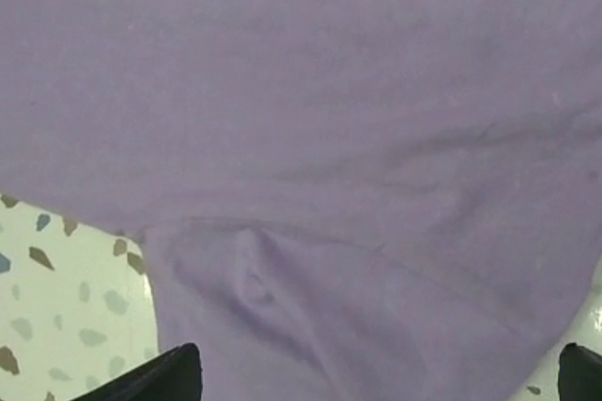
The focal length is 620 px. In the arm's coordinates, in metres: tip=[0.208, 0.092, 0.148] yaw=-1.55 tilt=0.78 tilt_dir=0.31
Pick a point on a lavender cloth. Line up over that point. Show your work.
Lavender cloth: at (373, 125)
Spot straight below the gripper: (462, 284)
Error right in the picture ≈ -0.042 m
Error up in the picture ≈ 0.071 m
Picture right, in the arm's axes = (cos(yaw), sin(yaw)) = (cos(-1.55), sin(-1.55)) = (0.021, -1.000)
Picture up, in the arm's axes = (-sin(yaw), cos(yaw)) = (1.000, 0.021)
Move = error right * picture right + error up * picture up = -0.042 * (0.021, -1.000) + 0.071 * (1.000, 0.021) = (0.070, 0.043) m
Goal = tip + move = (0.208, 0.092) + (0.070, 0.043) = (0.278, 0.135) m
Length of the move = sqrt(0.070^2 + 0.043^2) = 0.082 m
Lined up to begin with (within 0.02 m)? 0.082 >= 0.02, so no
